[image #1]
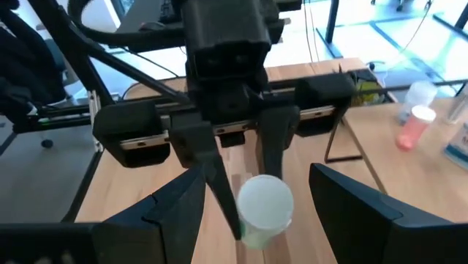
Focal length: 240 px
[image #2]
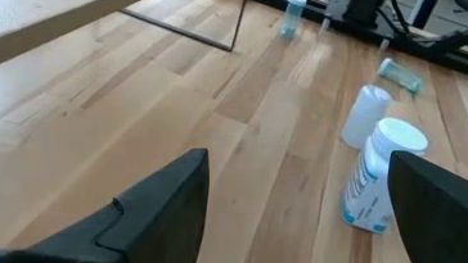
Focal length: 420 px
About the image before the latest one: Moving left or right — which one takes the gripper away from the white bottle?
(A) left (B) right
A
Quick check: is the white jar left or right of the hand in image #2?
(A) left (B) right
B
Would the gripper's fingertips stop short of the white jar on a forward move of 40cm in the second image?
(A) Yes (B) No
B
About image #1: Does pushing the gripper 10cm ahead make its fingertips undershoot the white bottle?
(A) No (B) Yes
B
